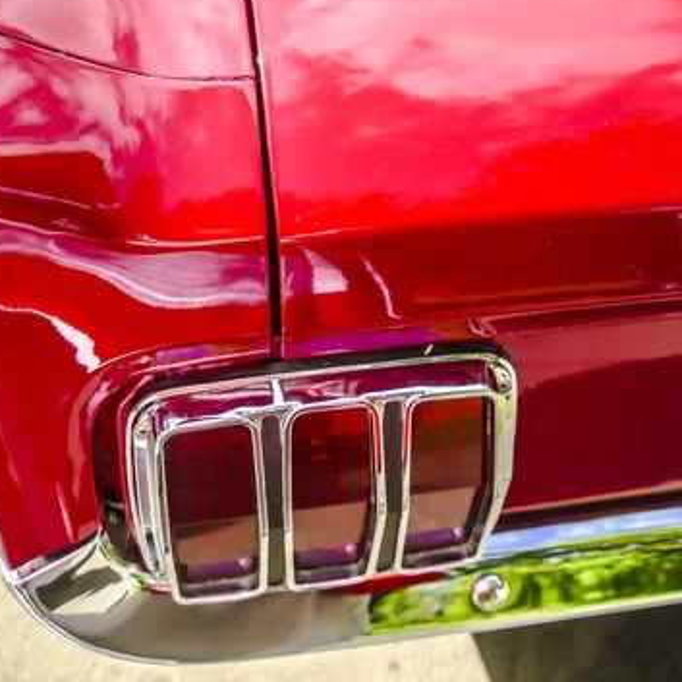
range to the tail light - 106.5 cm
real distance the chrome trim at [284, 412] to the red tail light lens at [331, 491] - 8.5 cm
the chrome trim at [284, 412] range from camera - 101.5 cm
